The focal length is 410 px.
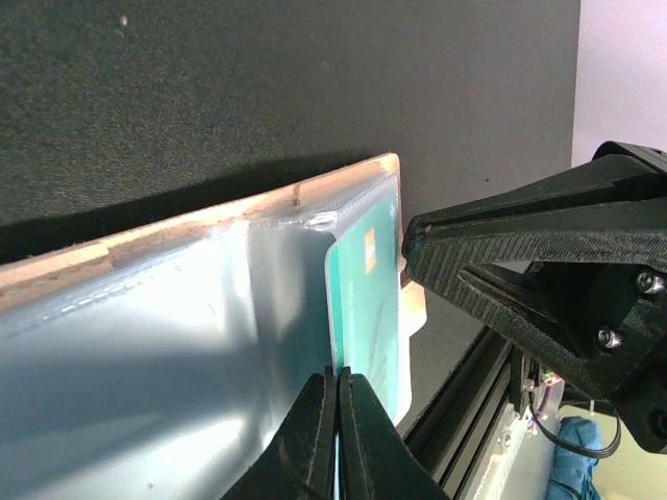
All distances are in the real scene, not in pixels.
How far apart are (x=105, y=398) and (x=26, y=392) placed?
1.2 cm

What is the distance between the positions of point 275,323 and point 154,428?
0.03 m

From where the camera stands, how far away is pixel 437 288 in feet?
0.42

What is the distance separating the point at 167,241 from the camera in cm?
7.6

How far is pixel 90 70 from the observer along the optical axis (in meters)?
0.07

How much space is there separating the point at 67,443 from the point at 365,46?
0.12 meters

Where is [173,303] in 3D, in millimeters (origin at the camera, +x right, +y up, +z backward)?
(-30, -9, -76)

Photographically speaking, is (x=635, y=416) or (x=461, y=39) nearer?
(x=635, y=416)

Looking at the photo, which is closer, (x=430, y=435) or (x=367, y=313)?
(x=367, y=313)

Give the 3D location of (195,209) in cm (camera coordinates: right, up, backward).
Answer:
(-2.8, 0.9, -8.3)

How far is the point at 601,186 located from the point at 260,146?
0.340ft

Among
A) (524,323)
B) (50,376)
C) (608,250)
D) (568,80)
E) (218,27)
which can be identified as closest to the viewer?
(50,376)

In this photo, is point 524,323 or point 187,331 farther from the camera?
point 524,323

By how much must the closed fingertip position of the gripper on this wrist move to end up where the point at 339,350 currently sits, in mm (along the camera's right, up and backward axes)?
(1, 10, -3)

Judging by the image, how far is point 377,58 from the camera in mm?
133

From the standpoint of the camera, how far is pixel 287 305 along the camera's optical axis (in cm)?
9.8

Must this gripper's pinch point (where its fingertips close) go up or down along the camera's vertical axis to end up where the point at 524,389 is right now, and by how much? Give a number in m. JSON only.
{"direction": "down", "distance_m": 0.081}

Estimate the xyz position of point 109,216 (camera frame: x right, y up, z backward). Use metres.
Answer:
(-0.038, 0.006, -0.069)

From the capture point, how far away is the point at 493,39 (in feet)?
0.76

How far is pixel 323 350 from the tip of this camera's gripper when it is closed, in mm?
11

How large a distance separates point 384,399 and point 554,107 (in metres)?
0.41

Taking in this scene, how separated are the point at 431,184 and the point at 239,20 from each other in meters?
0.11

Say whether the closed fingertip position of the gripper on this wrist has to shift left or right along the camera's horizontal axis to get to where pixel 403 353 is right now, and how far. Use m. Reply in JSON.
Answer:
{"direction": "right", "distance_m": 0.024}

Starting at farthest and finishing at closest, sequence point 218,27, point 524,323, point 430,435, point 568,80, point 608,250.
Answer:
point 568,80
point 430,435
point 524,323
point 608,250
point 218,27

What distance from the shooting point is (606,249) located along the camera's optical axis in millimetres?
105

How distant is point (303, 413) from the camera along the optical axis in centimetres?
7.1

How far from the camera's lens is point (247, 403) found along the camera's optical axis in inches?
3.77
